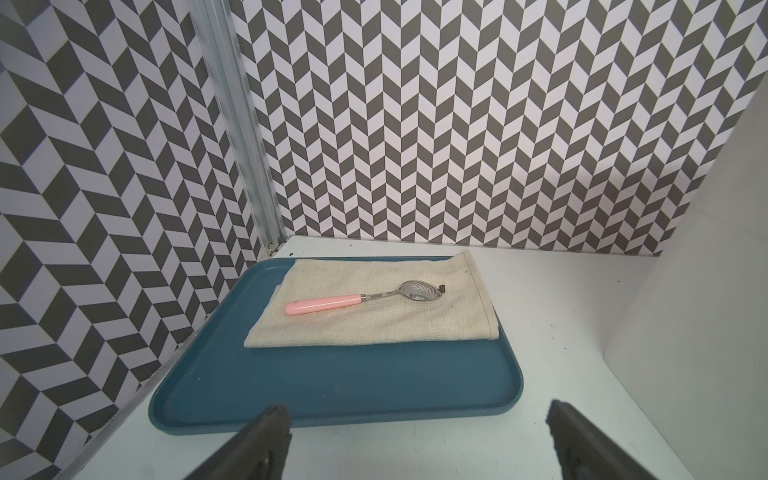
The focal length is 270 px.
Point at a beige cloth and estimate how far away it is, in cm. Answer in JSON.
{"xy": [457, 317], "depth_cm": 29.6}
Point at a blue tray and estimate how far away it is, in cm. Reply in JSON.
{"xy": [414, 381], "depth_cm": 25.0}
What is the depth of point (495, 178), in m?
0.454
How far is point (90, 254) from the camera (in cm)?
24.6
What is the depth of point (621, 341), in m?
0.253
